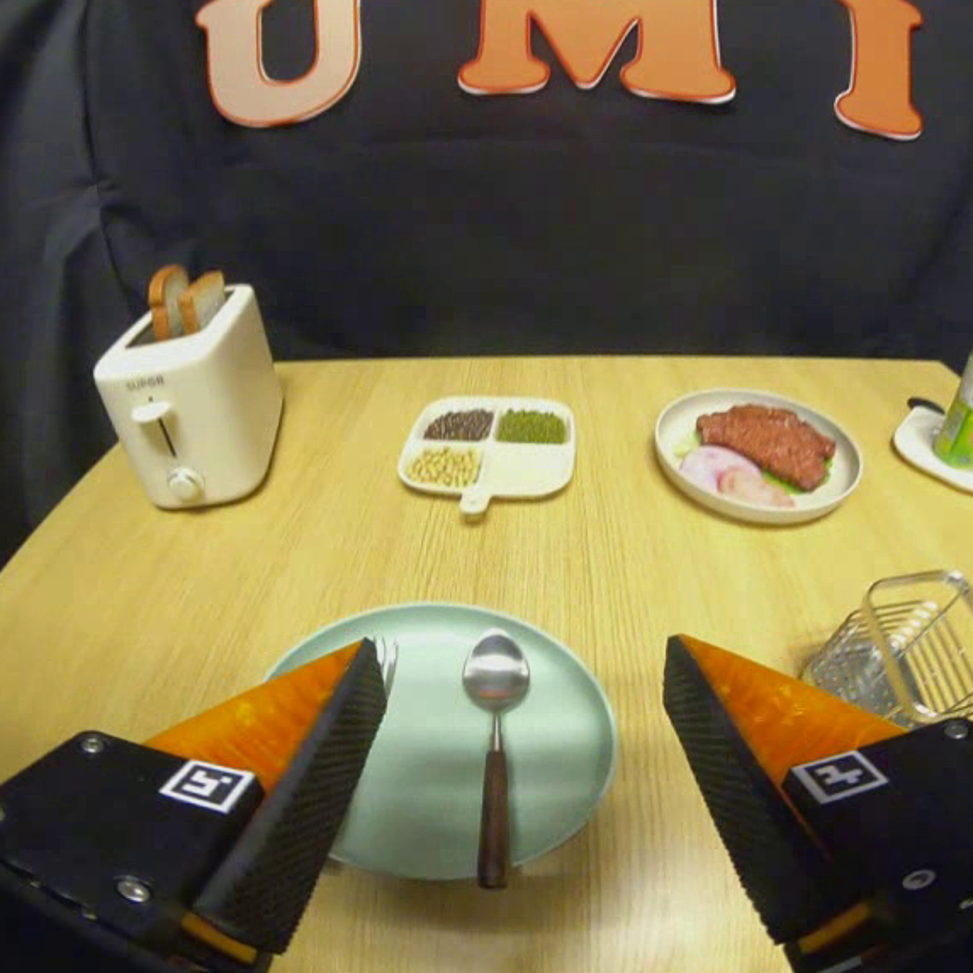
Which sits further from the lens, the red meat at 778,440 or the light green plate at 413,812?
The red meat.
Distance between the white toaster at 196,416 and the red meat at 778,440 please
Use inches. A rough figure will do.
20 inches.
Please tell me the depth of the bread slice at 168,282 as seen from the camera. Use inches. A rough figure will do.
17 inches.
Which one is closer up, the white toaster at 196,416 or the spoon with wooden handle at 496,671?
The spoon with wooden handle.
